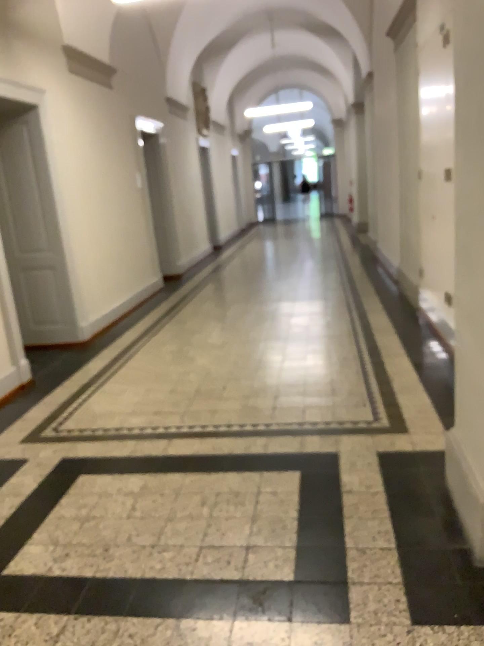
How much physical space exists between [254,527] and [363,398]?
151 centimetres

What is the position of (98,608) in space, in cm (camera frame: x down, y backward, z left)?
(106, -200, 53)

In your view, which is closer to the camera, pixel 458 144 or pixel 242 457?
pixel 458 144

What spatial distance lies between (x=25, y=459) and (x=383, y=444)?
2100 mm

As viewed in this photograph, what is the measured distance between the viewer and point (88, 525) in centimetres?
252

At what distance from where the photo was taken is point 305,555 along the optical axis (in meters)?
2.19

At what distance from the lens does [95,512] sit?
2613 millimetres

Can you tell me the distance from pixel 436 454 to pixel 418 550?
82cm

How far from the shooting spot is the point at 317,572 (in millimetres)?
2086

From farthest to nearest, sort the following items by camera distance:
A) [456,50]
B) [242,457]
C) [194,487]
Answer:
[242,457] > [194,487] > [456,50]

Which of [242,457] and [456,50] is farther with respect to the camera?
[242,457]

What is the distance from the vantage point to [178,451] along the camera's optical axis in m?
3.16

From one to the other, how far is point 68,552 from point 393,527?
4.58ft

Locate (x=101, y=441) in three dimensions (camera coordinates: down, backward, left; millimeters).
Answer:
(754, -3391, 890)

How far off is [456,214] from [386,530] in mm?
1324

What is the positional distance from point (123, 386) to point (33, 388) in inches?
30.6

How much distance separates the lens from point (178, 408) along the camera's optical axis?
377cm

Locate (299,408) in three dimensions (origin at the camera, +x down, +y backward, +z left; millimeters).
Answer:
(579, -3580, -377)

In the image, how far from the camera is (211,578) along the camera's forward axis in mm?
2104

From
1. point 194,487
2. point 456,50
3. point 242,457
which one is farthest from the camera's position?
point 242,457

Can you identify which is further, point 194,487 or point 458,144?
point 194,487

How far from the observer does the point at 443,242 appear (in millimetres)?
4195

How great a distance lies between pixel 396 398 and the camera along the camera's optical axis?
359 centimetres
